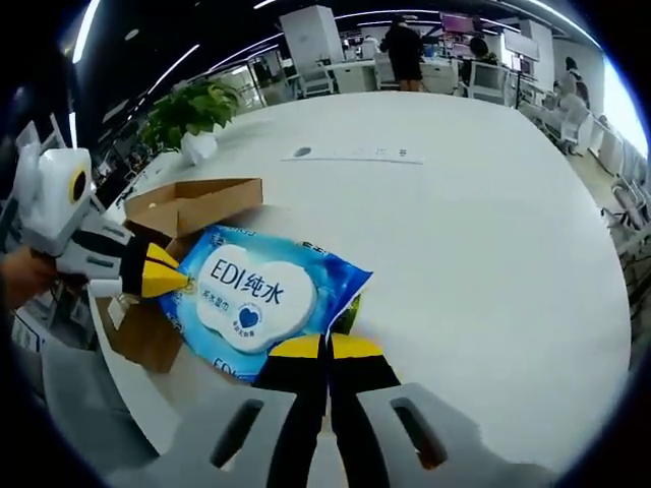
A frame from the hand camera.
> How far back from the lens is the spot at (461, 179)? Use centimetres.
27.6 centimetres
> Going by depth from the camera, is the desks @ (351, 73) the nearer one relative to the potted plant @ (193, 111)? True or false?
False
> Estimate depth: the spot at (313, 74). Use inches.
96.3 inches
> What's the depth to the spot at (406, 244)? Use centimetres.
22.9 centimetres
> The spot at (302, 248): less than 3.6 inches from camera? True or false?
False
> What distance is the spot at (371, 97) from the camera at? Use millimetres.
678 millimetres
